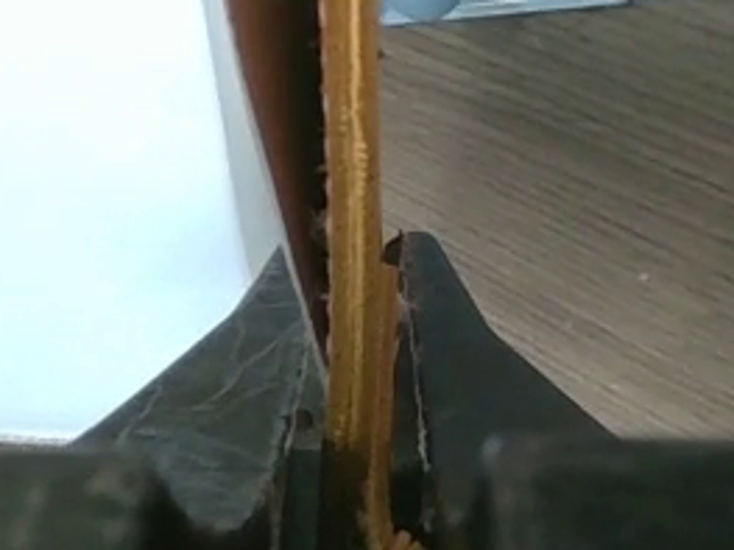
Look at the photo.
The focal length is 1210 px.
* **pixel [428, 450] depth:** 82 millimetres
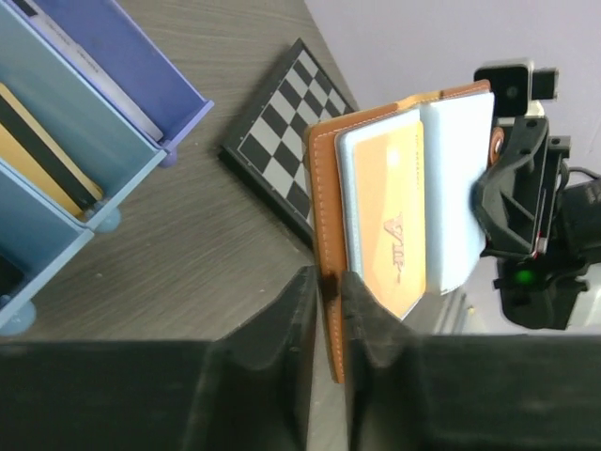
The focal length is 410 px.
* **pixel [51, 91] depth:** 252 millimetres
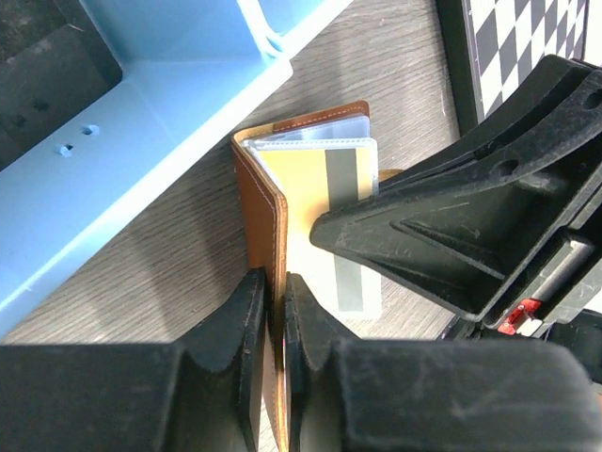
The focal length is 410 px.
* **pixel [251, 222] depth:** 169 millimetres
